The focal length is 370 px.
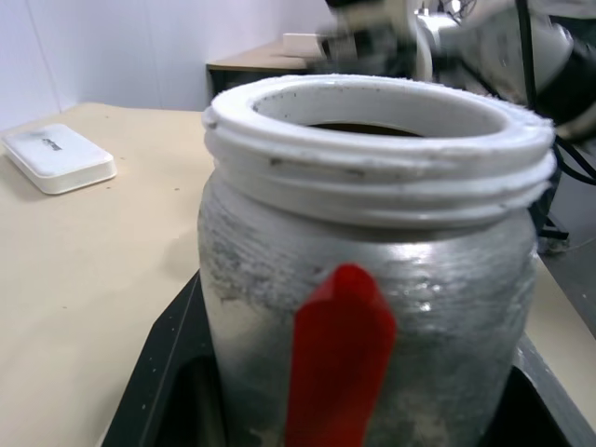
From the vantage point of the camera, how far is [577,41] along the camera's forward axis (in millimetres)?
253

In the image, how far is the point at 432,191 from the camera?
0.186 feet

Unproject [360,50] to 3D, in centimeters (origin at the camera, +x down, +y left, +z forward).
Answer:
(-10.6, -3.8, 22.4)

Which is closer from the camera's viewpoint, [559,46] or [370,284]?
[370,284]

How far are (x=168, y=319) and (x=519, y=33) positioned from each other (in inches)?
11.31

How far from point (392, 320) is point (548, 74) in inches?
11.53

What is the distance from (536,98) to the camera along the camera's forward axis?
276 millimetres

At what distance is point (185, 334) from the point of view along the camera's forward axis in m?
0.06

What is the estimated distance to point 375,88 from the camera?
2.66 inches

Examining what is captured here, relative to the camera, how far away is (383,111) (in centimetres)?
6.9

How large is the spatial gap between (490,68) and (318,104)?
0.25 m

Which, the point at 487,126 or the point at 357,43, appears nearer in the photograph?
the point at 487,126

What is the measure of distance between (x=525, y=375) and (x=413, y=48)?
0.21m

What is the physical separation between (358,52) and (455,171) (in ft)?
0.64

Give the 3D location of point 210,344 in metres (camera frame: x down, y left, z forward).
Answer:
(0.020, 0.015, 0.062)

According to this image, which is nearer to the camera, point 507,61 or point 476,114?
point 476,114

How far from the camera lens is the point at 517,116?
0.203ft

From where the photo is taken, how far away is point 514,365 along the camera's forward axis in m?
0.06

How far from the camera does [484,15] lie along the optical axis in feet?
0.82

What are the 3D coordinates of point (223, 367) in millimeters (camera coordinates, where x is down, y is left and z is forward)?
(24, 12, 61)
